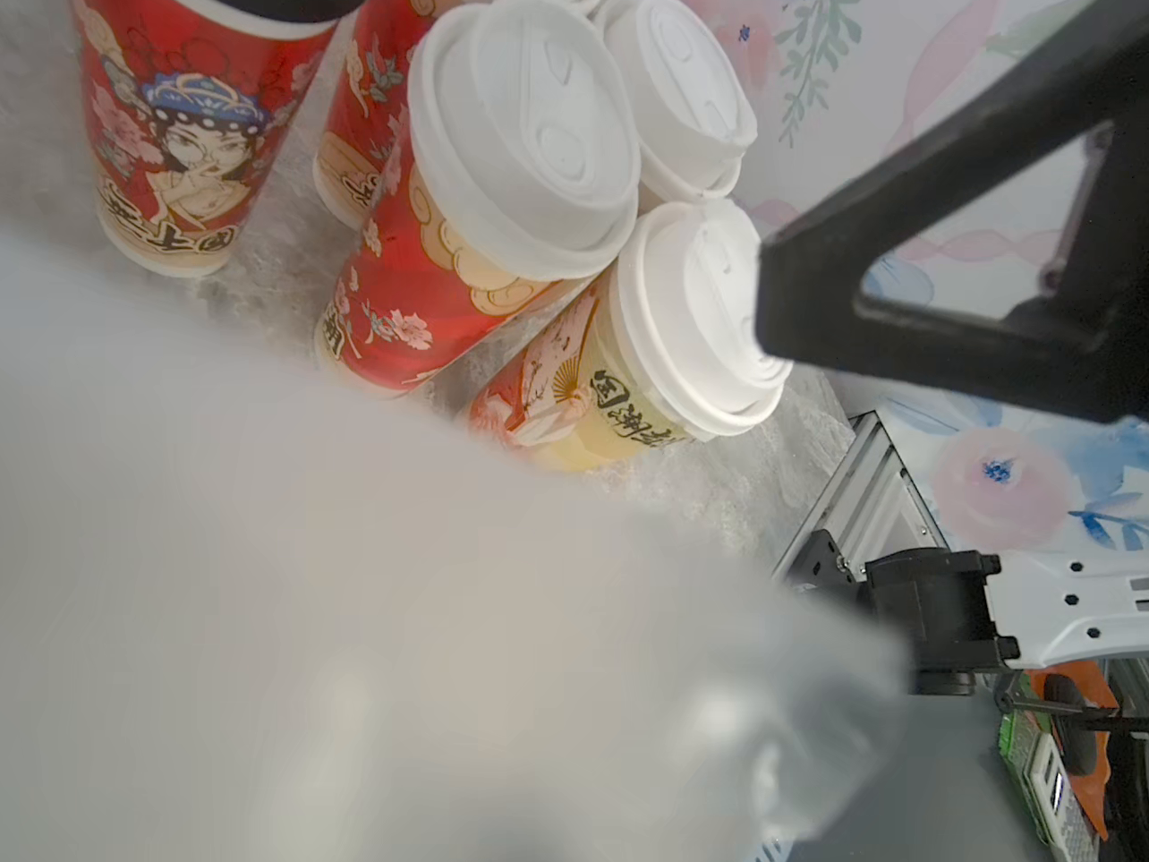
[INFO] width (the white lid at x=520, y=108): 73 millimetres
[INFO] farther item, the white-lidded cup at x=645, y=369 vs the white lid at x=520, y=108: the white-lidded cup
